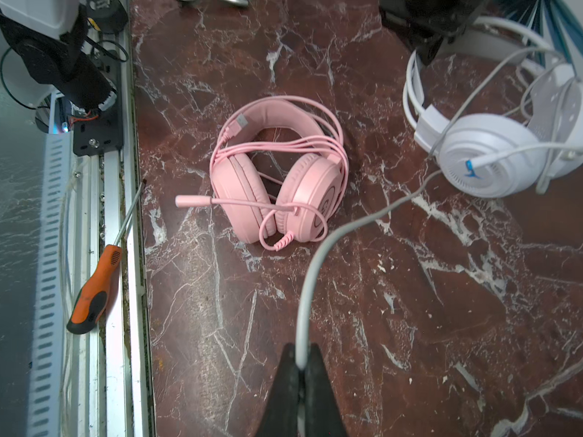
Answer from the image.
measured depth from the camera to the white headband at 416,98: 12 in
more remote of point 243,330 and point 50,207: Point 50,207
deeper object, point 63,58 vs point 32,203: Point 32,203
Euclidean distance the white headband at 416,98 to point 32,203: 22 in
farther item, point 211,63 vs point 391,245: Point 211,63
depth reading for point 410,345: 12 in
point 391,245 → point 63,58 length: 19 in
